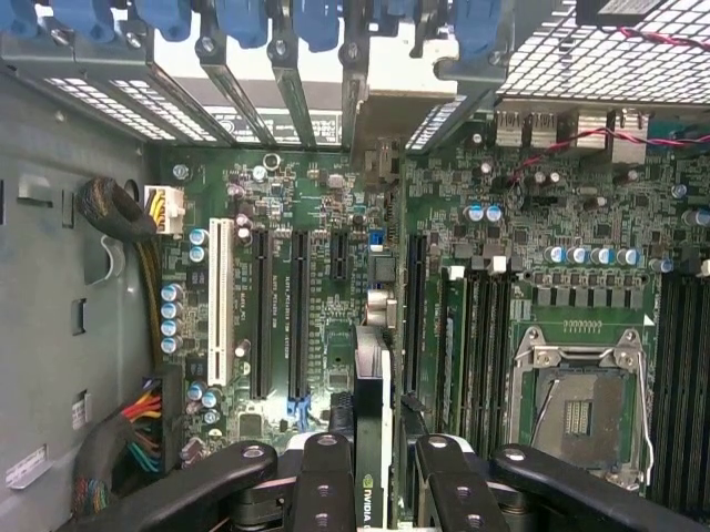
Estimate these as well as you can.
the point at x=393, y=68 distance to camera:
11 cm
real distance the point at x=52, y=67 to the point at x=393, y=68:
10 cm
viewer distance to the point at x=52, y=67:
13 cm
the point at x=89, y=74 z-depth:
13 cm
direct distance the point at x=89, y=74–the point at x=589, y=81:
18 cm
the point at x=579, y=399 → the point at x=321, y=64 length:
22 cm
